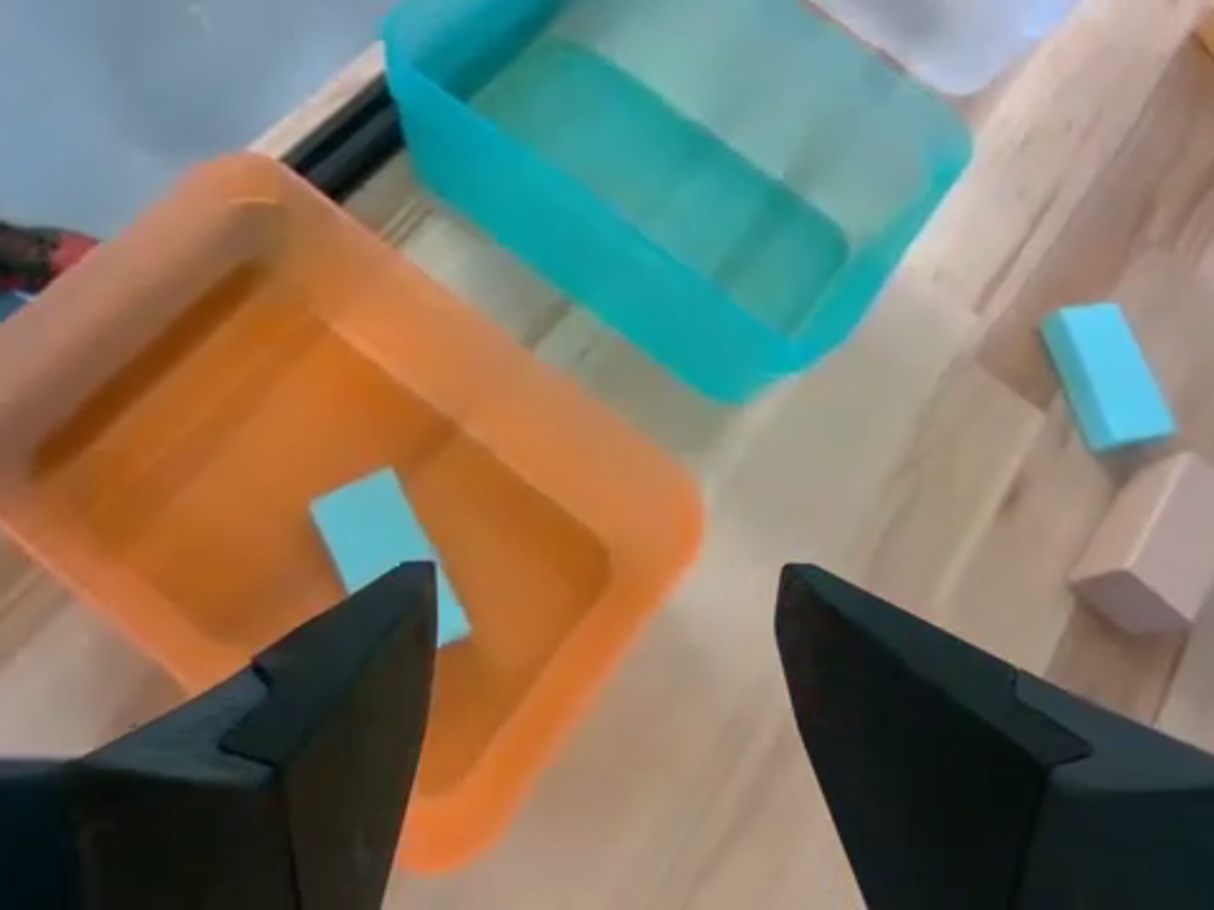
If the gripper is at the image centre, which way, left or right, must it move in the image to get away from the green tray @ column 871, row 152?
Left

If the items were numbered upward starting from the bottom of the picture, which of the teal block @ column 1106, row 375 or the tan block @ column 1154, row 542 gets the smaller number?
The tan block

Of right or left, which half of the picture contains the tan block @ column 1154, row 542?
Right

